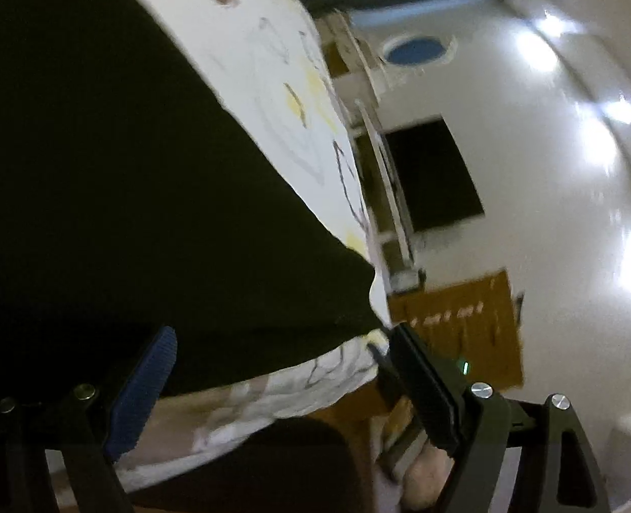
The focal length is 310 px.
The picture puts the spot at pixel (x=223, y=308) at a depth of 179mm.
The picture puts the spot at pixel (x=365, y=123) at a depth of 2105mm.
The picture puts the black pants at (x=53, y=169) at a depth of 84mm.
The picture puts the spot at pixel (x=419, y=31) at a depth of 2518mm.
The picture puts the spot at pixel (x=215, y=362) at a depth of 160mm.
